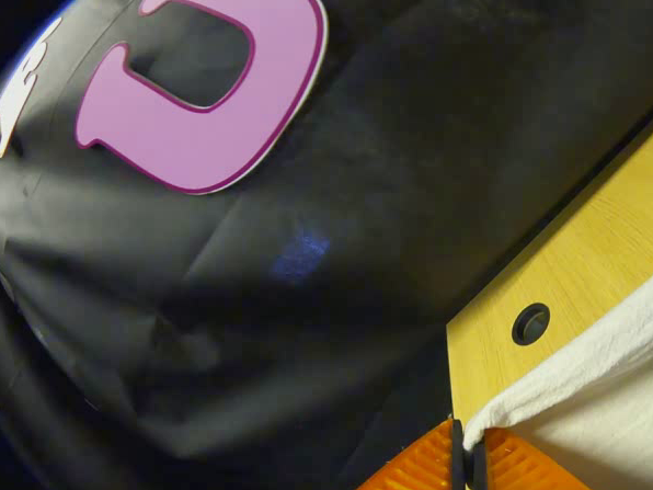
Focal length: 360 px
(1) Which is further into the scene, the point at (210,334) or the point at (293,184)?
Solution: the point at (210,334)
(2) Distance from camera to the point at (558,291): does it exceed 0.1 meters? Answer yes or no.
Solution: yes
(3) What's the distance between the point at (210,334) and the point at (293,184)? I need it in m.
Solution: 0.243 meters
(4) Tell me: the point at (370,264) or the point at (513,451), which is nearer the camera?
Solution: the point at (513,451)
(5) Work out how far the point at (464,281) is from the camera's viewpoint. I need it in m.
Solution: 0.409 meters
